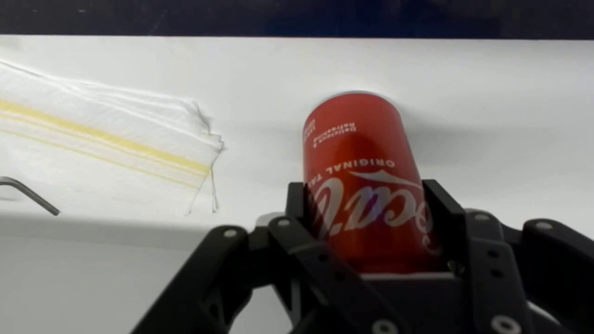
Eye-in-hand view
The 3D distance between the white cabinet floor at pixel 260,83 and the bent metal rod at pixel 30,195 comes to 12 inches.
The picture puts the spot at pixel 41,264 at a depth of 16 inches.
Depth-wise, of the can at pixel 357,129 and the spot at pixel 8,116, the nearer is the can at pixel 357,129.
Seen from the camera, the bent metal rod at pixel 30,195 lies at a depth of 13 inches.
